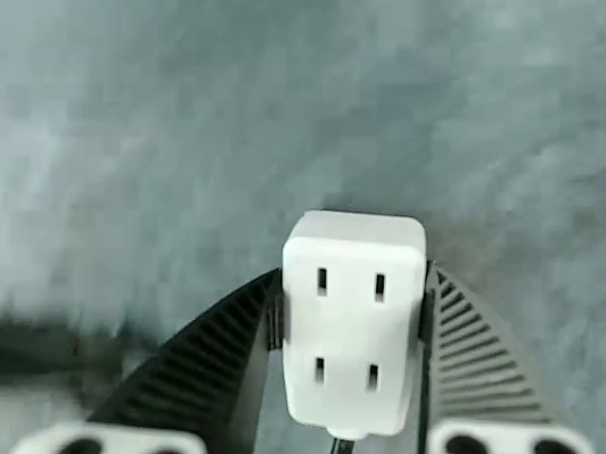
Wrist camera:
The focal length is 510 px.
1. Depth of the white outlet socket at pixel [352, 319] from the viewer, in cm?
11.4cm.
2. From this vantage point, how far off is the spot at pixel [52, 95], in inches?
4.7in.
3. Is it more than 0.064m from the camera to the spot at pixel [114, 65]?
Yes.
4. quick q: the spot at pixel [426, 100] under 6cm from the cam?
No.
